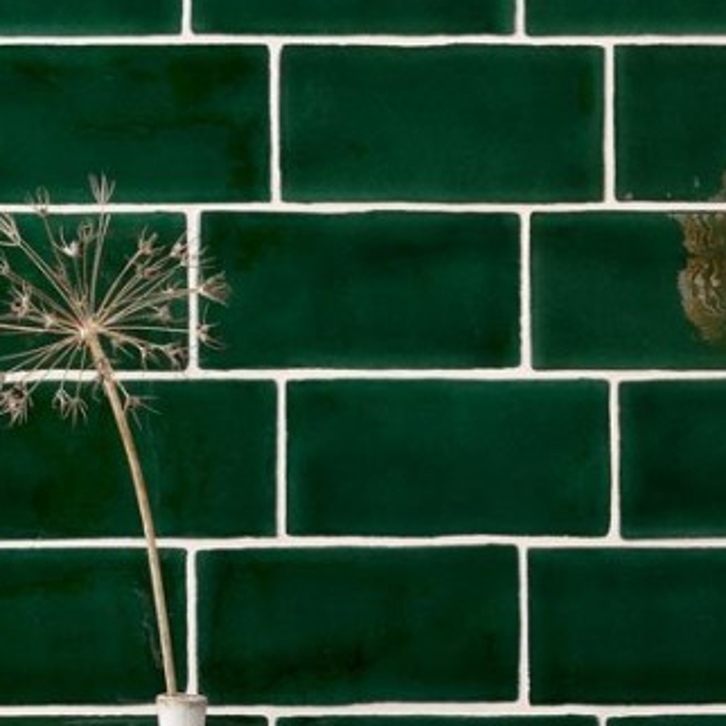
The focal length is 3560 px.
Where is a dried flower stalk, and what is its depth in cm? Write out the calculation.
Location: (84, 332)
Endpoints: (43, 197), (174, 693)
Size in pixels = sqrt((174 - 43)**2 + (693 - 197)**2) = 513 px
Physical size ~ 24.2 cm
Distance from the camera = focal length * physical size / size in pixels = 3560 * 24.2 / 513 = 167.9 cm
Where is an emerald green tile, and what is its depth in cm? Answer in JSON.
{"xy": [688, 625], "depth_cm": 169.1}
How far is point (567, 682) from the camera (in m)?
1.691
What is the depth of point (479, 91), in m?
1.690
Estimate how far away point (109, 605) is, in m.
1.689
